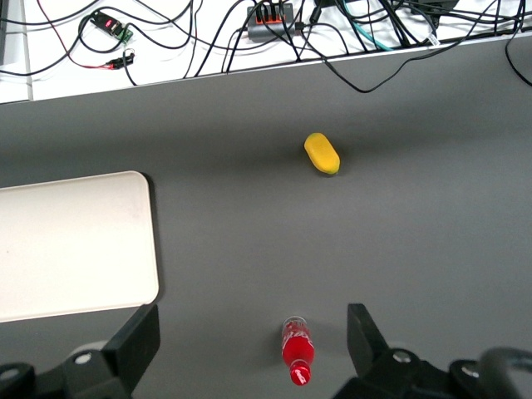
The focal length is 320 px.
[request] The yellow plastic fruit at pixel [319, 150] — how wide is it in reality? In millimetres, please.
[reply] 47 millimeters.
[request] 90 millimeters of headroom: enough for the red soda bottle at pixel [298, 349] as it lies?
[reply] No.
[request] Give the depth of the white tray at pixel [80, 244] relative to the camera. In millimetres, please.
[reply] 642 millimeters.
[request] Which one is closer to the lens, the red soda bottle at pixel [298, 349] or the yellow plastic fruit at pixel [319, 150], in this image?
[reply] The red soda bottle.
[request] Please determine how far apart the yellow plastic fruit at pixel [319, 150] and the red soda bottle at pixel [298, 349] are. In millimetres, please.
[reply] 344 millimeters.
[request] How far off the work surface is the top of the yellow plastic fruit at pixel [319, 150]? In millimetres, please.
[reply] 44 millimeters.
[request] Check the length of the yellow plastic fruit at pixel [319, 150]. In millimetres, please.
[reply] 85 millimeters.
